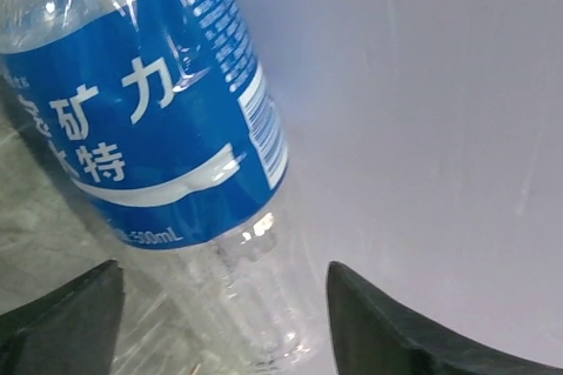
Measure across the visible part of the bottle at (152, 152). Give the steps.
Physical size ≈ 6.1 cm
Edge pixels: (74, 182), (274, 107)
Apparent size = √((274 − 74)² + (182 − 107)²) = 214 px
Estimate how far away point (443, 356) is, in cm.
7.4
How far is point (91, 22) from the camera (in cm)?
9.8
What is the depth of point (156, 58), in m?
0.10
